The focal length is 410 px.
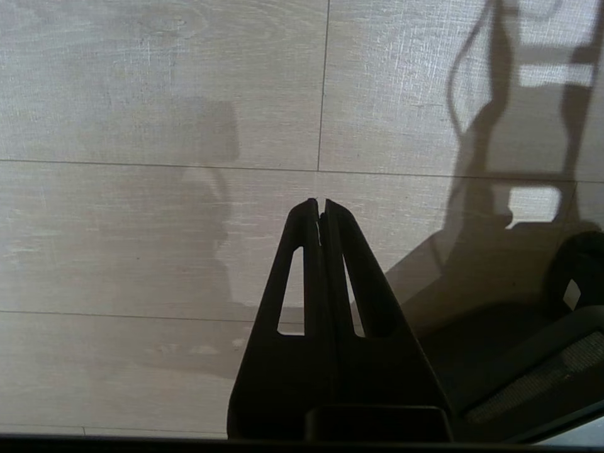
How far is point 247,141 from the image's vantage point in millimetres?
430

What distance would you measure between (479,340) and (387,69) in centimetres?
31.4

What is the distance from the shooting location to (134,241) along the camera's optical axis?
1.547 feet

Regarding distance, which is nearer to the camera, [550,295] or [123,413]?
[550,295]

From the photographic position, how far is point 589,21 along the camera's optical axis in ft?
1.297

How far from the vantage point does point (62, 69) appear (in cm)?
39.9

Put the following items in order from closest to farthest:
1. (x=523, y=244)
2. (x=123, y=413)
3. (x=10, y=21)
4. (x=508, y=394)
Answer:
(x=508, y=394) → (x=10, y=21) → (x=523, y=244) → (x=123, y=413)

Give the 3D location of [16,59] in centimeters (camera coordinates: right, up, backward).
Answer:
(-28.5, 16.7, -39.5)

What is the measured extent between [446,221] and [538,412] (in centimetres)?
23.0

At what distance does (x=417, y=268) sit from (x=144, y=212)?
0.324m

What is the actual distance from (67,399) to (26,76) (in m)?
0.433

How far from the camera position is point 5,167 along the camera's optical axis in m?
0.436

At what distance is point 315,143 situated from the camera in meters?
0.433

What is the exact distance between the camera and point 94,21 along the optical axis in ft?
1.258

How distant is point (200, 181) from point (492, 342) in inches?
14.54

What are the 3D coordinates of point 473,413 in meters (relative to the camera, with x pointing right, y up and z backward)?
(0.132, -0.144, -0.318)

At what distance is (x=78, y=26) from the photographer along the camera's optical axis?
38.5cm

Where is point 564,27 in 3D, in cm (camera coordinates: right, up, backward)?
(24.7, 18.7, -39.7)

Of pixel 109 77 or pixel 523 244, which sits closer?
pixel 109 77

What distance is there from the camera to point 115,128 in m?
0.422

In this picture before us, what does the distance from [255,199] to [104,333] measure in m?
0.275

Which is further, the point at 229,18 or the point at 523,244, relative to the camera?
the point at 523,244

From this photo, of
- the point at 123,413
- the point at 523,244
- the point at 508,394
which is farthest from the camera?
the point at 123,413
